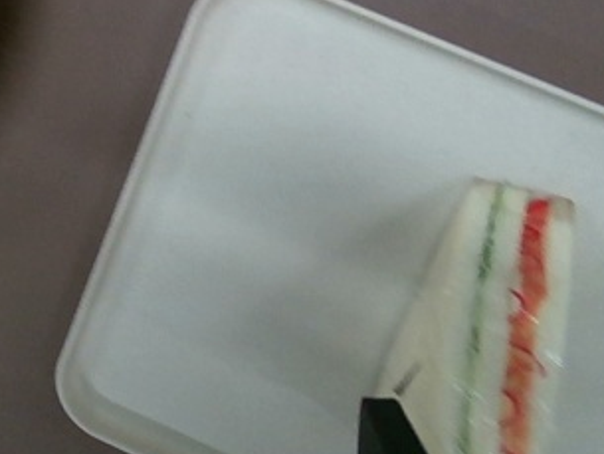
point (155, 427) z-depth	42.8 centimetres
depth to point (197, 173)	38.5 centimetres
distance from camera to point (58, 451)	43.9 centimetres
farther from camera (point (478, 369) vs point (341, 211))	Point (341, 211)
